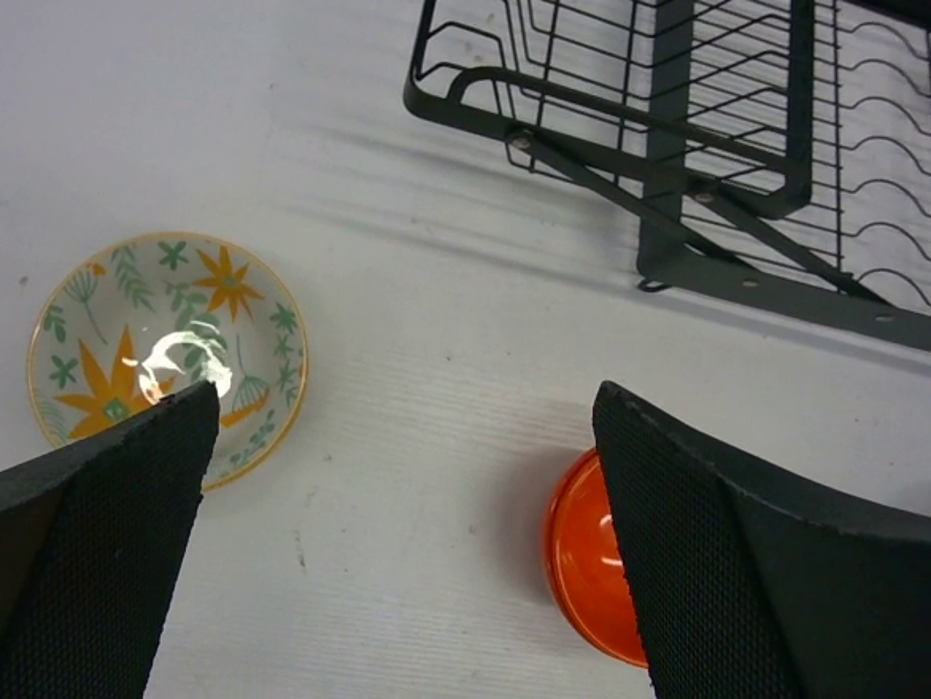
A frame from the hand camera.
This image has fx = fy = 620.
| the orange bowl at (x=583, y=564) separation from fingertips | 23 centimetres. |
| the floral bowl at (x=166, y=310) offset from gripper (L/R) | 13 centimetres to the left. |
| end effector to the floral bowl at (x=166, y=310) axial | 14 centimetres. |
